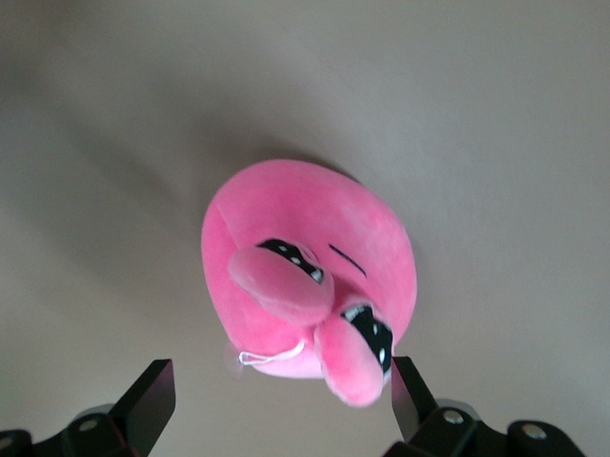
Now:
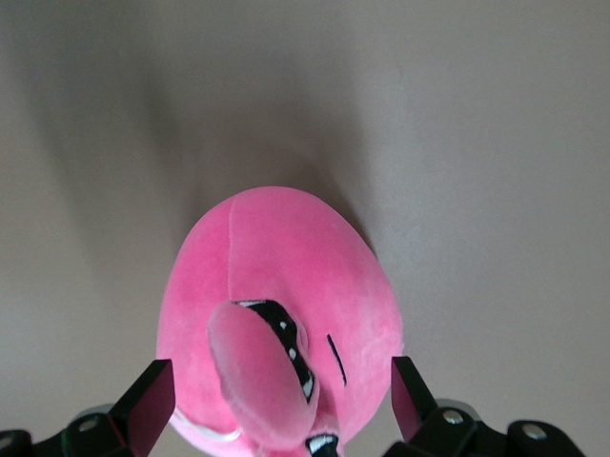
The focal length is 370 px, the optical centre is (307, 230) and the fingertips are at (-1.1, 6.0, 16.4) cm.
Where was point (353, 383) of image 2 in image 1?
[372, 271]
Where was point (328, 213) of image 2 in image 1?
[287, 165]
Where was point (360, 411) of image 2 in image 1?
[395, 291]
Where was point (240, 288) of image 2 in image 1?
[246, 243]
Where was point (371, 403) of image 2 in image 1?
[402, 282]
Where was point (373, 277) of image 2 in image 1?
[344, 189]
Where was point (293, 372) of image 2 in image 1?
[299, 270]
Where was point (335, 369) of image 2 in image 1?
[349, 267]
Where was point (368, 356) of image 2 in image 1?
[374, 247]
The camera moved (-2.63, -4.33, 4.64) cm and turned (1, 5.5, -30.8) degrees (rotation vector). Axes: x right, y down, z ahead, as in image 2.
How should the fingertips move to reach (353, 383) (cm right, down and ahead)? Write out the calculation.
Same point in image 1: (372, 271)
Lens distortion: small
Without the rotation = (372, 271) rotated by (-1, -5.5, 30.8) degrees = (306, 295)
Parallax in y = 295 - 383 = -88 px
Pixels from centre = 295 - 230 = 65 px
Depth = (focal length * move down - pixels from centre * move ahead) / parallax = (370 * (-4.33) - 65 * 4.64) / (-88) = (-1602.1 - 301.6) / (-88) = -1903.7 / (-88) = 21.6 cm
Right of the camera = (x - centre x) * depth / focal length = (353 - 307) * 21.6 / 370 = 2.7 cm
Down from the camera = (y - centre y) * depth / focal length = (383 - 230) * 21.6 / 370 = 8.9 cm
From the fingertips = (right, down, depth) - fingertips = (2.7, 8.9, 21.6) - (-1.1, 6.0, 16.4) = (3.8, 2.9, 5.2) cm
If I closed now, would that point be between the fingertips? no
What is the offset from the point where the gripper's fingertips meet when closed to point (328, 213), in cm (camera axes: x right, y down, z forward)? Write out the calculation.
Same point in image 1: (287, 165)
Lens distortion: small
Without the rotation = (287, 165) rotated by (-1, -5.5, 30.8) degrees = (288, 161)
Parallax in y = 161 - 213 = -52 px
Pixels from centre = 161 - 230 = -69 px
Depth = (focal length * move down - pixels from centre * move ahead) / parallax = (370 * (-4.33) - (-69) * 4.64) / (-52) = (-1602.1 - (-320.16)) / (-52) = -1281.94 / (-52) = 24.7 cm
Right of the camera = (x - centre x) * depth / focal length = (328 - 307) * 24.7 / 370 = 1.4 cm
Down from the camera = (y - centre y) * depth / focal length = (213 - 230) * 24.7 / 370 = -1.1 cm
From the fingertips = (right, down, depth) - fingertips = (1.4, -1.1, 24.7) - (-1.1, 6.0, 16.4) = (2.5, -7.1, 8.3) cm
If I closed now, would that point be between the fingertips? no
